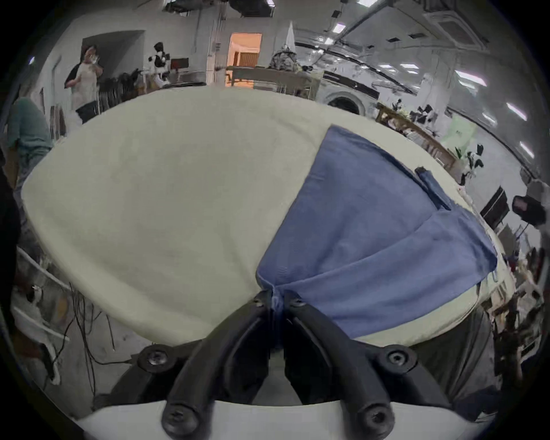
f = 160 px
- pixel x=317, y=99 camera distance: 1.208 meters.
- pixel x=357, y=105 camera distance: 1.177 meters.
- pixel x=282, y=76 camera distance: 1.129 meters.
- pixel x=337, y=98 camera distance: 1.176 meters.
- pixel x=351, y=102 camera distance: 1.178 meters.
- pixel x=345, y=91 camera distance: 1.092 meters.
